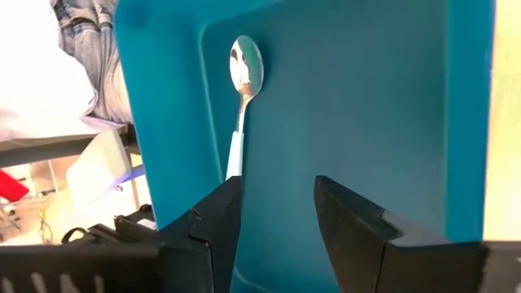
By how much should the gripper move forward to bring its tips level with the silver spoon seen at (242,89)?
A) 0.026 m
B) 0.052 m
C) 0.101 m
C) 0.101 m
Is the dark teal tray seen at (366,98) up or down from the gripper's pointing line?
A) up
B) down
A) up
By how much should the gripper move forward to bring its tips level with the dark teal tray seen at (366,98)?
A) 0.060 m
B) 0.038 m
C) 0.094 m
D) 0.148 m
A) 0.060 m
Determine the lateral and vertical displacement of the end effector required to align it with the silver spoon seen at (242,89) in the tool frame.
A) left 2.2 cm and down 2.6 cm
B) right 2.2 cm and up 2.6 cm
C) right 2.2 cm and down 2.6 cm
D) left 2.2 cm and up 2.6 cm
D) left 2.2 cm and up 2.6 cm
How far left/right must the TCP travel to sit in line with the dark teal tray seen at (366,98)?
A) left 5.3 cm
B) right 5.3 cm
B) right 5.3 cm
